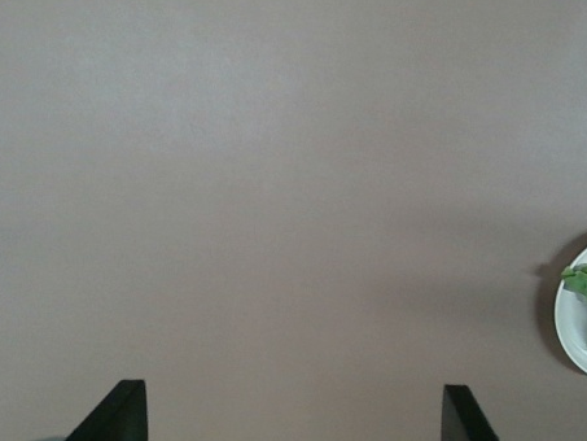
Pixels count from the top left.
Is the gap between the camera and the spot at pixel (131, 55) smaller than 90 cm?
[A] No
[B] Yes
[B] Yes
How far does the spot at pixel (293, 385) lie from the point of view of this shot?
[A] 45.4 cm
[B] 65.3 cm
[B] 65.3 cm
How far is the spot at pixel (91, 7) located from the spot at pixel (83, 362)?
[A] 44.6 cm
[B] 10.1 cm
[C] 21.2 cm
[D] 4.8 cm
[A] 44.6 cm
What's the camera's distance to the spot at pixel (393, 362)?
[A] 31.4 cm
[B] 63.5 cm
[B] 63.5 cm
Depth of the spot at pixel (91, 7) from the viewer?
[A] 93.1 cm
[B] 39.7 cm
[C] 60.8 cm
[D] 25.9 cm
[C] 60.8 cm
